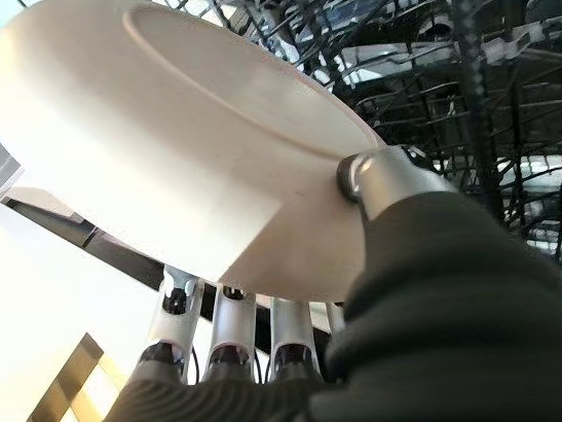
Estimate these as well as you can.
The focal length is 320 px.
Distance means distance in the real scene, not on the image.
Query: how far away is the point at (x=150, y=164) from the point at (x=114, y=144)
Tell me briefly.
Result: Estimated: 1.0 centimeters.
Query: Check: the point at (x=124, y=174) nearer than 10 centimeters to camera? Return a boolean.
Result: true
Query: Distance of the point at (x=67, y=110) from the lens? Answer in a sentence.
Result: The camera is 8.0 centimeters from the point at (x=67, y=110).
Query: Less than 18 centimeters from the camera: is that where the point at (x=150, y=164) is? Return a boolean.
Result: true
